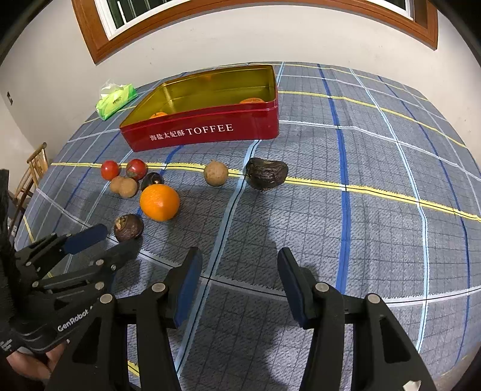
To grasp the dark wrinkled fruit at <263, 174>, what opening width is needed in centimetres? Just the number.
3.7

Please determine how far apart the dark wrinkled fruit at <263, 174> and the large orange citrus fruit at <159, 200> are. Use centimetres. Just the number.
9.5

what depth is the large orange citrus fruit at <159, 200> at
Use centimetres. Just the number.
15.6

